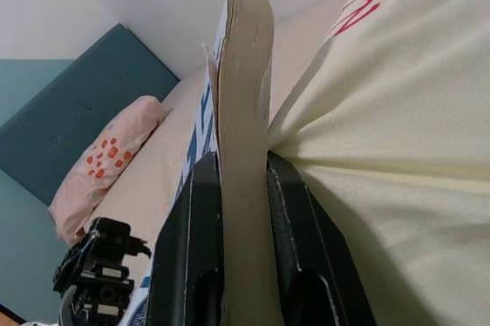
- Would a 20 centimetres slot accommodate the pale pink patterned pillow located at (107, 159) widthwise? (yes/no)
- yes
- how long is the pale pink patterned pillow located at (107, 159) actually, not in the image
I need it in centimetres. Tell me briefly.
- At its longest, the pale pink patterned pillow located at (107, 159) measures roughly 54 centimetres.
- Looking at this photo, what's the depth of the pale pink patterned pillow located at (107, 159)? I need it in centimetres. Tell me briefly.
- The depth of the pale pink patterned pillow located at (107, 159) is 117 centimetres.
